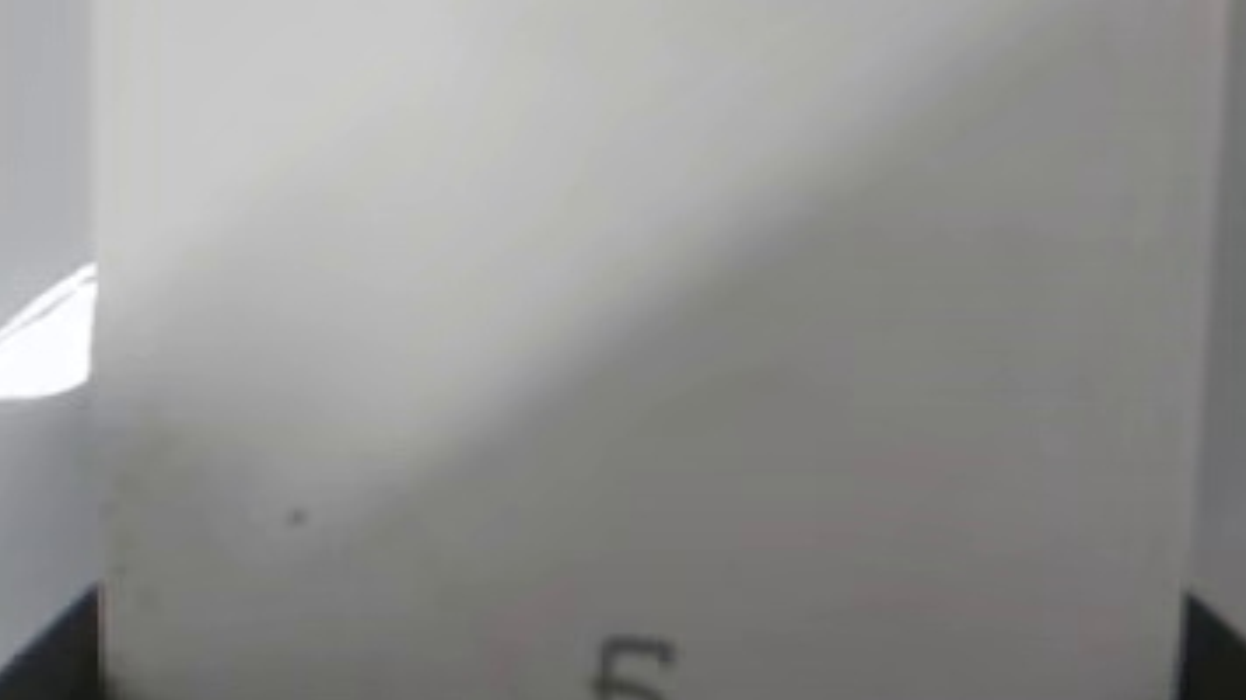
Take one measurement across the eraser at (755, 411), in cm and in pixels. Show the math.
True size ≈ 6.0 cm
Edge pixels: (96, 411), (1198, 411)
Size in pixels = 1198 − 96 = 1102 px
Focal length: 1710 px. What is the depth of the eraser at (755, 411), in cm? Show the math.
Distance from the camera = focal length × true size ÷ size in pixels = 1710 × 6.0 ÷ 1102 = 9.3 cm
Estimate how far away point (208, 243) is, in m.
0.09
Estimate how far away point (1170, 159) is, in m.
0.09
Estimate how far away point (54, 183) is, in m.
0.14
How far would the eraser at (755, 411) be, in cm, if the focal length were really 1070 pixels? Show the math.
Distance from the camera = focal length × true size ÷ size in pixels = 1070 × 6.0 ÷ 1102 = 5.8 cm
